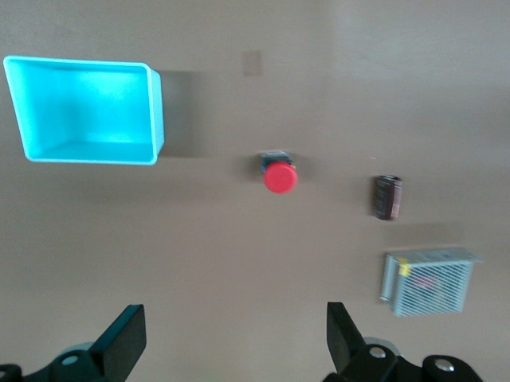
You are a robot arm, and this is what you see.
Question: From the jaws, how far left or right is the button seen at (280, 175) in inches? Digits only. Count right as positive.
Answer: 1.4

Question: Give the end-effector-frame move to the box seen at (87, 111), all three parts. [inches] Digits only. Use signs: + is right and up and forward.
Answer: [-8.2, 5.8, 9.6]

Question: Compute the up-down displacement of the button seen at (280, 175) from the gripper's pointing axis in the gripper's own frame. [inches] Digits only. Count up as positive.
Answer: 2.6

